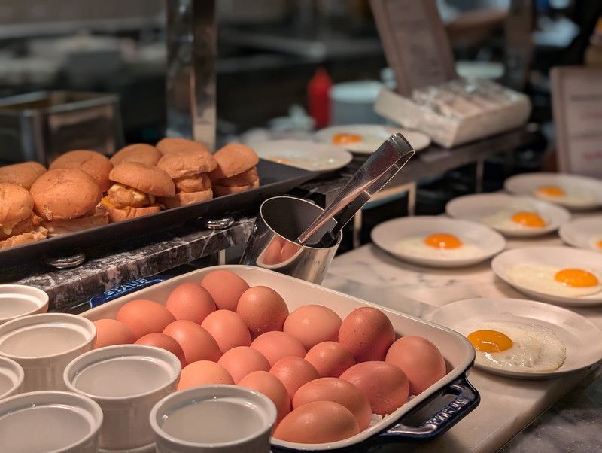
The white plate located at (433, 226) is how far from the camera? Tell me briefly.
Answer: 53.2 inches from the camera.
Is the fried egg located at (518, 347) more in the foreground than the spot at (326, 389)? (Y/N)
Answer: N
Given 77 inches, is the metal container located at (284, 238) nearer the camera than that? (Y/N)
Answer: Y
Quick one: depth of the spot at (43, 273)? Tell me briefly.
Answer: Looks like 37.8 inches.
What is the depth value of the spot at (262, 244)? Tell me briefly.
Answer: Looks like 40.2 inches.
